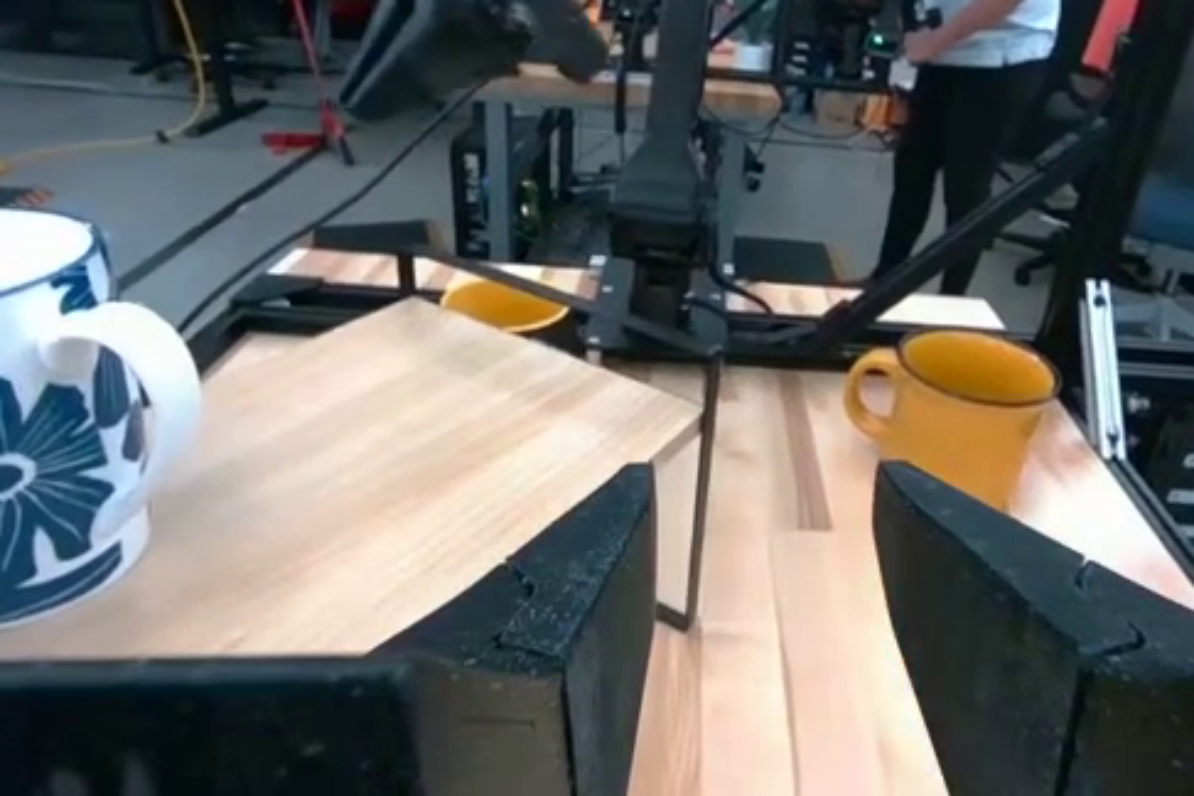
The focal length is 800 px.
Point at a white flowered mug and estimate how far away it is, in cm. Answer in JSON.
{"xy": [52, 386], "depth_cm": 21.6}
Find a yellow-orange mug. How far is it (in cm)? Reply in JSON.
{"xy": [942, 431], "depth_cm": 53.8}
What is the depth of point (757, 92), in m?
2.123
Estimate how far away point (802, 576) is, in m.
0.502
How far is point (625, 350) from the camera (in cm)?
68.7
